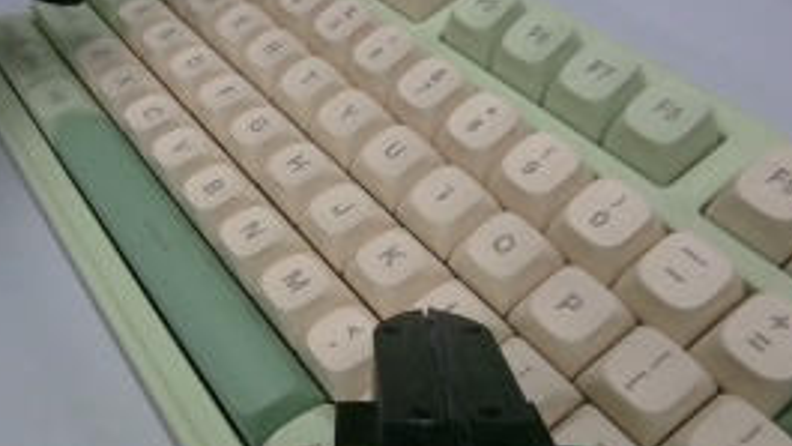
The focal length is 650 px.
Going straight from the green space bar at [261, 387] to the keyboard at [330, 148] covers 67 mm.
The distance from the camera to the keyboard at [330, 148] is 164 mm.
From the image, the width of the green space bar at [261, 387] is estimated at 17 mm.
